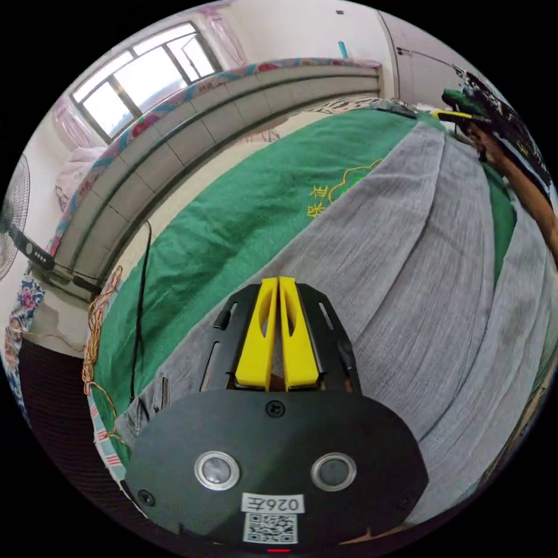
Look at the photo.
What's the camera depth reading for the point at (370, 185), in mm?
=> 164 mm
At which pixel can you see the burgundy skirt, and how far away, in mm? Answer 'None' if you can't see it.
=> None
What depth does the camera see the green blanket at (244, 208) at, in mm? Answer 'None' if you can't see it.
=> 225 mm
